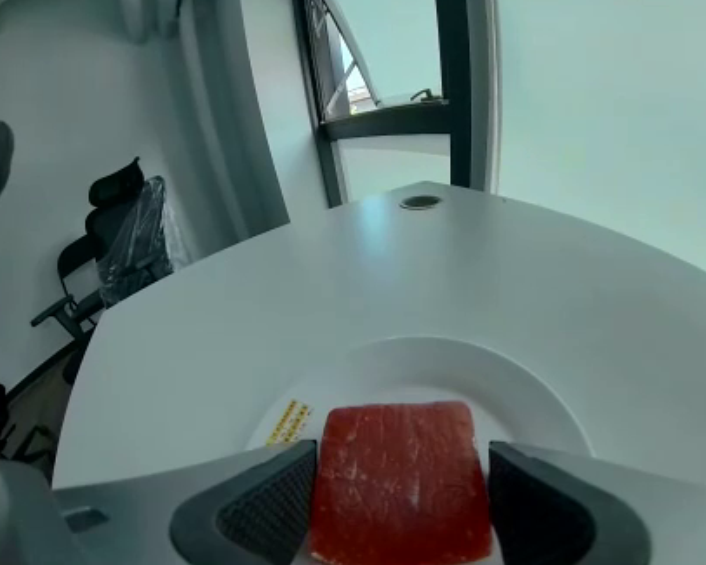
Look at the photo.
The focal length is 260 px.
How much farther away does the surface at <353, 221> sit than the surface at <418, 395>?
around 229 mm
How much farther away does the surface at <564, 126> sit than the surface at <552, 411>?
around 358 mm
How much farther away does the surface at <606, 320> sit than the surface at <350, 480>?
around 36 mm
